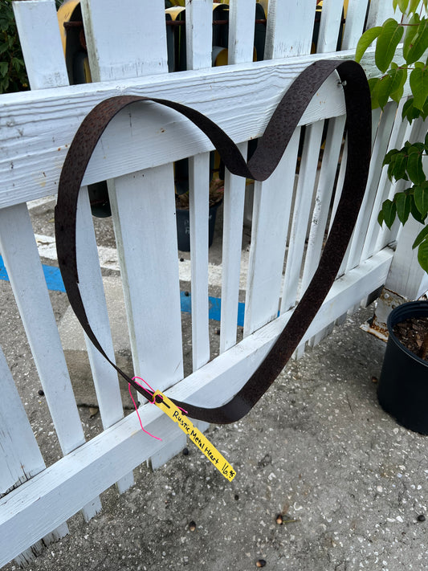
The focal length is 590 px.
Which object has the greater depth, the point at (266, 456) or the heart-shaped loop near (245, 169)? the point at (266, 456)
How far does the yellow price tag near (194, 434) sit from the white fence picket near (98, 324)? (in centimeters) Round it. 23cm
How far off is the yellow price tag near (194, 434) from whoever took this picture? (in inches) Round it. 37in
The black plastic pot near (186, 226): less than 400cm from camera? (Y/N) Y
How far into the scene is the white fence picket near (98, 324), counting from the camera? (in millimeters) 903mm
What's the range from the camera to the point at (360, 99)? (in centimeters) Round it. 102cm
